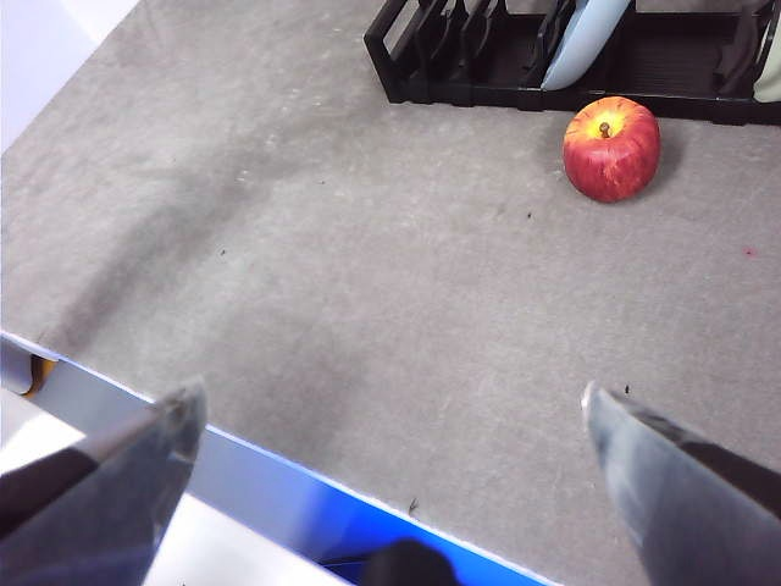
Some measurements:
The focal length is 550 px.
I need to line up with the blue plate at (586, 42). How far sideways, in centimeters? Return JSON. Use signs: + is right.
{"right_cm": 13.4}

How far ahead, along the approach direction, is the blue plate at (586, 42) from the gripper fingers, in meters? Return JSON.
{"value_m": 0.320}

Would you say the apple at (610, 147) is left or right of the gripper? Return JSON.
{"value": "right"}

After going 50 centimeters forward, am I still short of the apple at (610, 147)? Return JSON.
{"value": false}

